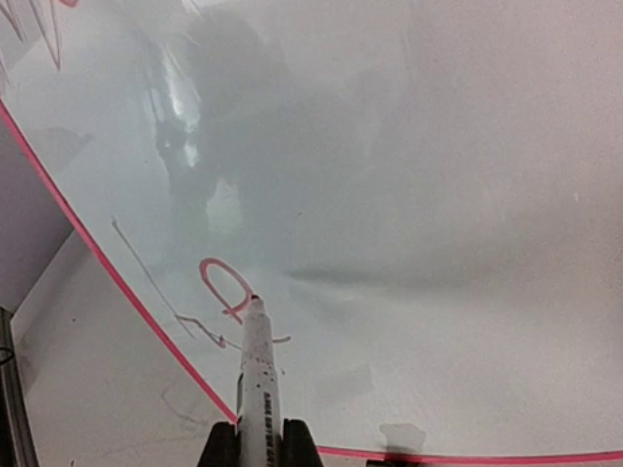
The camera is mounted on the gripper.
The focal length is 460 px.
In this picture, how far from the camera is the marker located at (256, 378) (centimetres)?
I'd estimate 11.2 cm.
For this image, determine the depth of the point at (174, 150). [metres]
The depth is 0.134 m.
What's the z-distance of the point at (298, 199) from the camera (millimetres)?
The depth is 130 mm.
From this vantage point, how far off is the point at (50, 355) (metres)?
Around 0.457 m.
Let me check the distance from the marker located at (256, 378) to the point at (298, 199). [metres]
0.050 m
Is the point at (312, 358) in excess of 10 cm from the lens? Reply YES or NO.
YES
